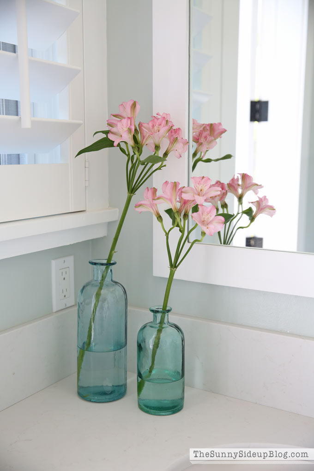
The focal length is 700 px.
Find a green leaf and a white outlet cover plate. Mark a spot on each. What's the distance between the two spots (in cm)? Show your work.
Green leaf: pixel (97, 146), depth: about 130.6 cm
White outlet cover plate: pixel (56, 281), depth: about 142.1 cm
Offset in the image plane: about 27.5 cm
Depth offset = 142.1 - 130.6 = 11.5 cm
Straight-line distance = sqrt(offset in the image plane^2 + depth offset^2) = sqrt(27.5^2 + 11.5^2) = 29.8 cm
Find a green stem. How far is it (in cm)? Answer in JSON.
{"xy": [101, 286], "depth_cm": 132.8}
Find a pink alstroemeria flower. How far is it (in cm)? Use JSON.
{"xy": [200, 190], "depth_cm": 124.1}
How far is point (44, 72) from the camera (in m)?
1.245
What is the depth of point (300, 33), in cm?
124.3
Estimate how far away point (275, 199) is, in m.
1.301
